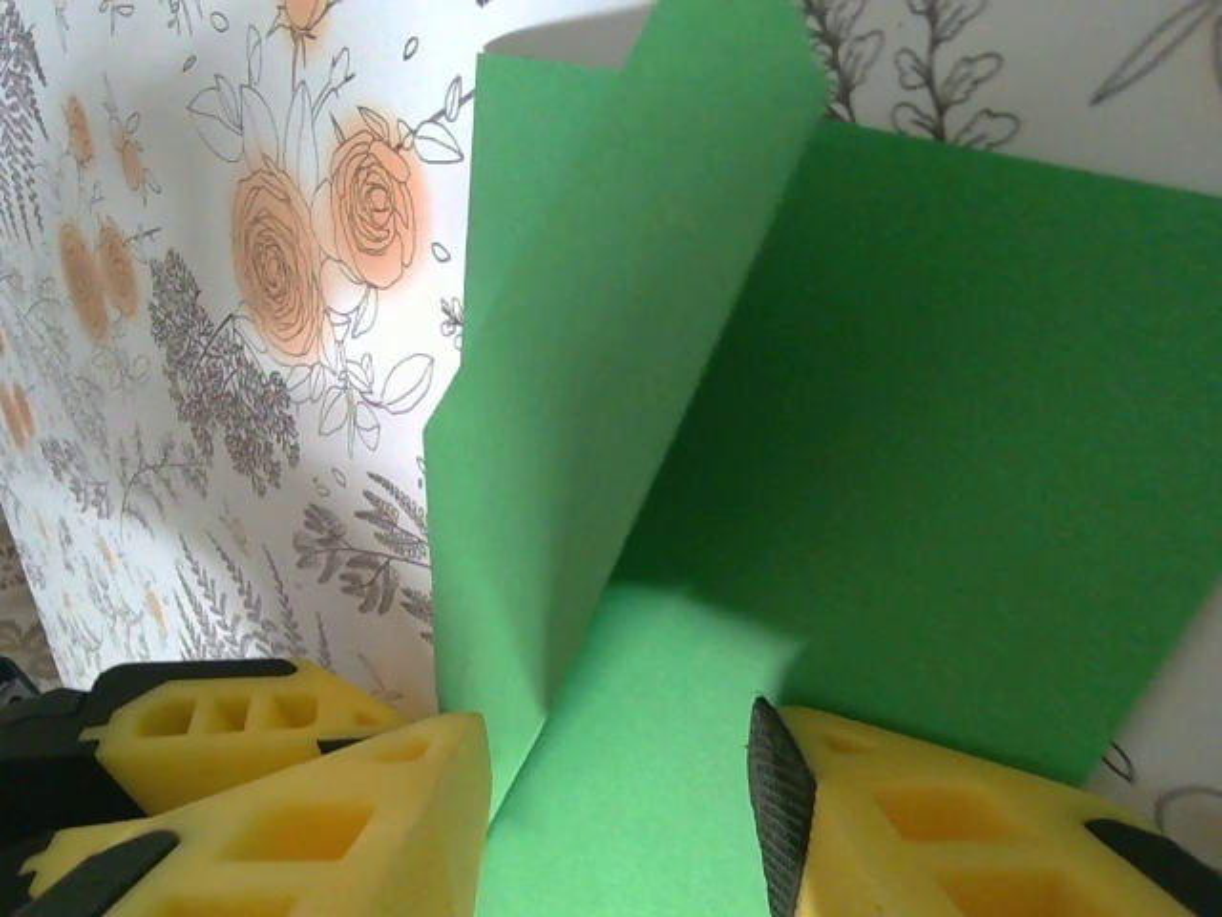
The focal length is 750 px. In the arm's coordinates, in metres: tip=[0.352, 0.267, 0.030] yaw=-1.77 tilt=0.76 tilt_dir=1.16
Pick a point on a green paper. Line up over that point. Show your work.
Green paper: at (917, 421)
Where the gripper would land: (700, 687)
Gap right in the picture ≈ 0.026 m
Gap up in the picture ≈ 0.042 m
Picture right, in the arm's axes = (cos(yaw), sin(yaw)) = (cos(-1.77), sin(-1.77)) = (-0.198, -0.980)
Picture up, in the arm's axes = (-sin(yaw), cos(yaw)) = (0.980, -0.198)
Move = gap right · picture right + gap up · picture up = 0.026 · (-0.198, -0.980) + 0.042 · (0.980, -0.198) = (0.036, -0.034) m
Goal = tip + move = (0.352, 0.267) + (0.036, -0.034) = (0.388, 0.233) m
Distance to move = √(0.036² + (-0.034)²) = 0.050 m
Lined up before moving (within 0.02 m)? 0.050 ≥ 0.02, so no
